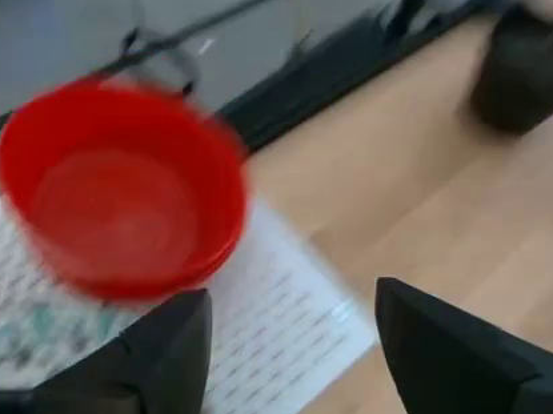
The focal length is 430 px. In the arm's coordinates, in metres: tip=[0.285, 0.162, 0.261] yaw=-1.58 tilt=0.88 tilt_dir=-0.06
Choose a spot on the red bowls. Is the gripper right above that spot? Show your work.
Red bowls: at (120, 193)
Where the gripper would land: (256, 385)
Error right in the image ≈ -0.078 m
Error up in the image ≈ 0.098 m
Image right, in the arm's axes = (cos(yaw), sin(yaw)) = (cos(-1.58), sin(-1.58)) = (-0.009, -1.000)
Image up, in the arm's axes = (-sin(yaw), cos(yaw)) = (1.000, -0.009)
Move = error right * image right + error up * image up = -0.078 * (-0.009, -1.000) + 0.098 * (1.000, -0.009) = (0.099, 0.077) m
Goal = tip + move = (0.285, 0.162) + (0.099, 0.077) = (0.384, 0.239) m
Length of the move = sqrt(0.099^2 + 0.077^2) = 0.125 m
Lined up (within 0.02 m)? 0.125 >= 0.02, so no
